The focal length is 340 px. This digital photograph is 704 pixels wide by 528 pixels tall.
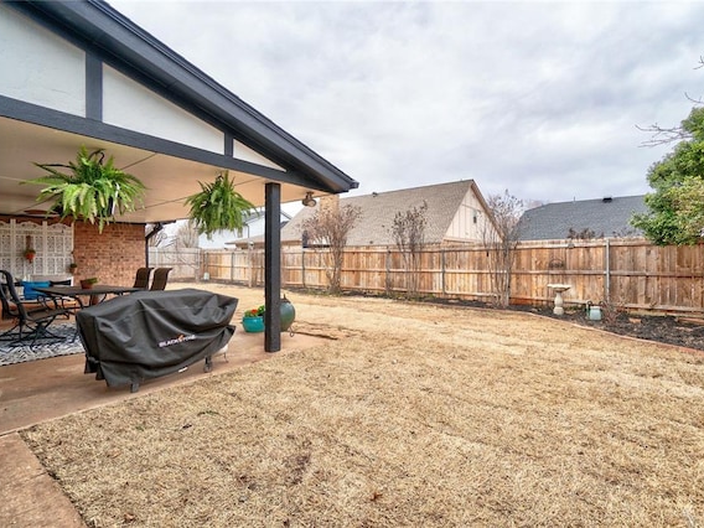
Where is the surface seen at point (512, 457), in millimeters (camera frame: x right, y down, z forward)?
(1088, 1310, 2237)

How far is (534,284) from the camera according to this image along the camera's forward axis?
28.9 ft

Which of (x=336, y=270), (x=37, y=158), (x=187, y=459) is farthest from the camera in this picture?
(x=336, y=270)

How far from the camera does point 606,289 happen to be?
24.8ft

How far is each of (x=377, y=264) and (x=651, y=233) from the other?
25.1ft

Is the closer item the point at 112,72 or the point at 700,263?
the point at 112,72

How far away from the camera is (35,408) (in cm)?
314

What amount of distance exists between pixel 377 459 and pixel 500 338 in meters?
4.19

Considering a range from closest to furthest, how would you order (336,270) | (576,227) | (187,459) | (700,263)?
(187,459)
(700,263)
(336,270)
(576,227)

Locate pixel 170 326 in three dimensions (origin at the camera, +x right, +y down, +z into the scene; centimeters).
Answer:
(-191, 66, 362)

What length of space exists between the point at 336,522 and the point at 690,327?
776 centimetres

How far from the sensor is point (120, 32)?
2925mm

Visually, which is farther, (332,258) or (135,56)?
(332,258)

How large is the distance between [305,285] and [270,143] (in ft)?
34.5

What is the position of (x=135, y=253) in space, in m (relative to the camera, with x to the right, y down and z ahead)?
(-6.47, -0.32, 10.33)

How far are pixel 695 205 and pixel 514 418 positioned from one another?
195 inches

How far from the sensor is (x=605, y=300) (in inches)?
295

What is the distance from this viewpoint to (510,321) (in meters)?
7.27

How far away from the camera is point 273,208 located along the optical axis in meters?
4.85

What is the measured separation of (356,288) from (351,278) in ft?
1.42

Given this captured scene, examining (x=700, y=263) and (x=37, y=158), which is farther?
(x=700, y=263)

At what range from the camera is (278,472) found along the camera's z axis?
2.13 metres

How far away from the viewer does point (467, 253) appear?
10.0m
